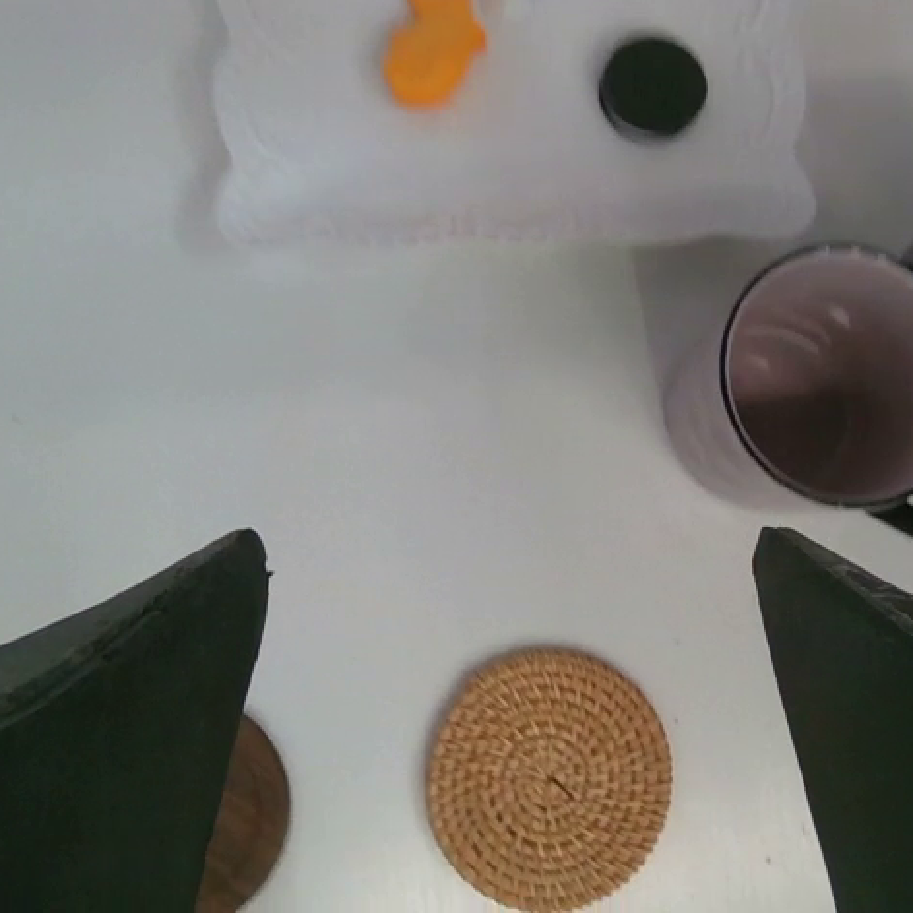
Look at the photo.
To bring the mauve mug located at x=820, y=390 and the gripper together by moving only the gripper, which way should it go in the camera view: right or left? Right
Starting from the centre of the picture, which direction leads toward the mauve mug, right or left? Right
